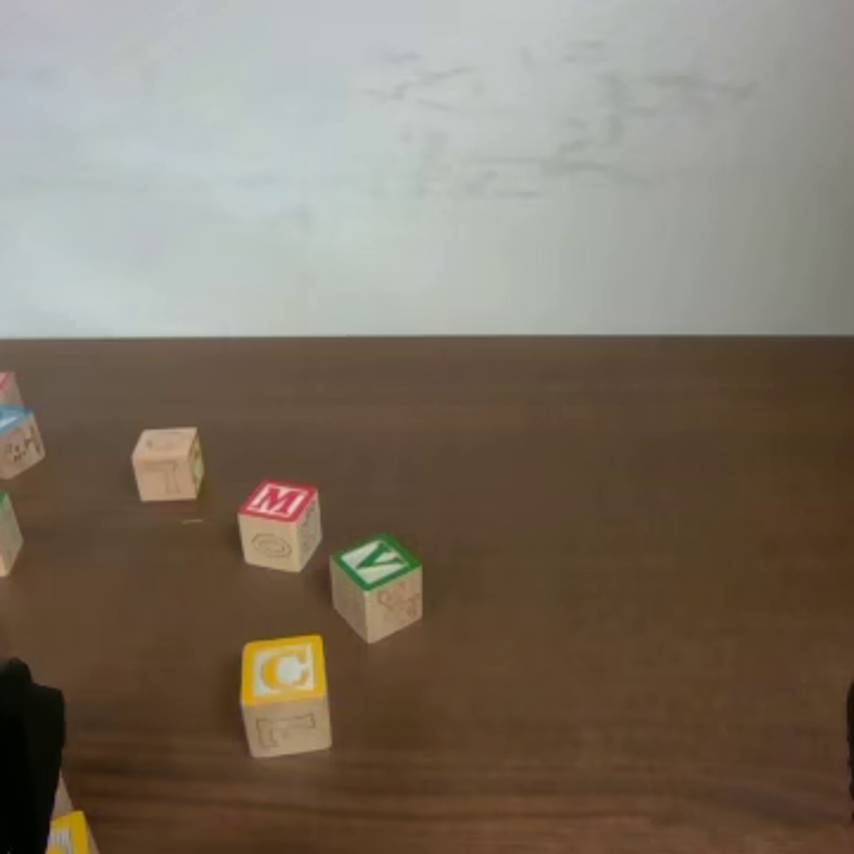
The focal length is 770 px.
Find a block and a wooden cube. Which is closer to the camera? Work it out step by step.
Block: at (283, 511), depth ≈ 37.0 cm
Wooden cube: at (288, 724), depth ≈ 28.1 cm
Depths: 28.1 < 37.0
Answer: wooden cube
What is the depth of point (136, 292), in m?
0.61
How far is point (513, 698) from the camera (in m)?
0.31
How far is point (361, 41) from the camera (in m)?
0.52
